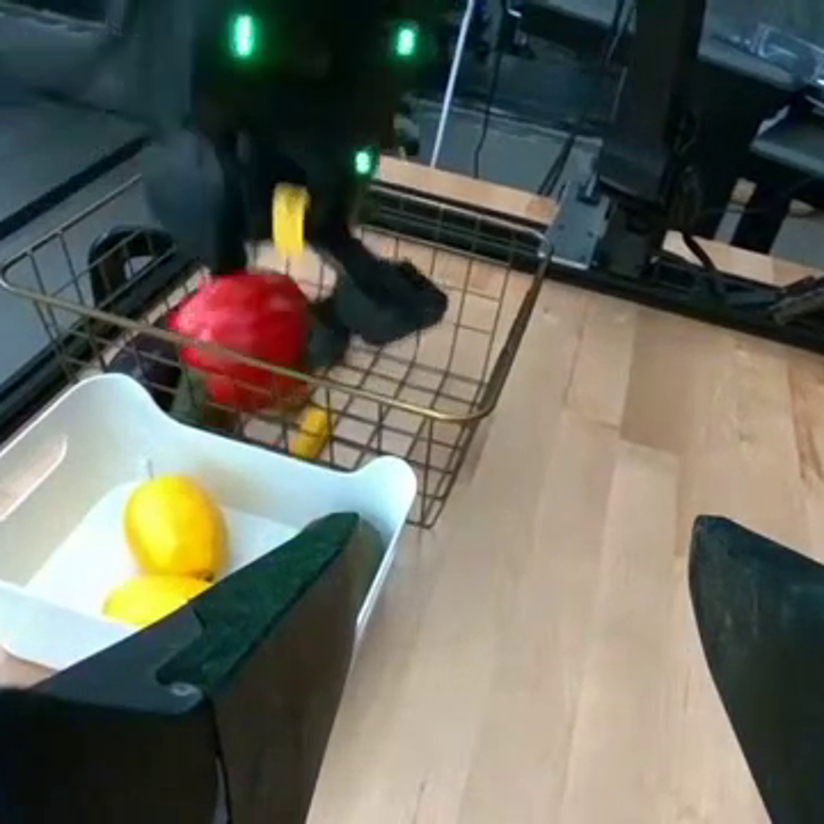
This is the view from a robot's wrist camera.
The gap from the gripper tips to the yellow lemon seen at (170, 518) is around 31.7 centimetres.
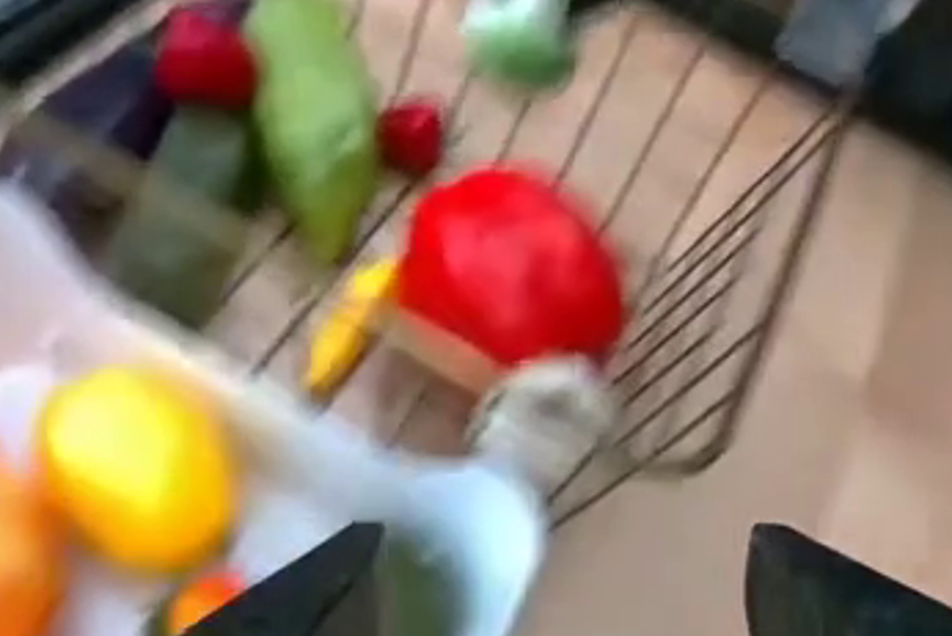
The gap from the gripper tips to the small red tomato-like fruit seen at (202, 53) is around 29.5 centimetres.
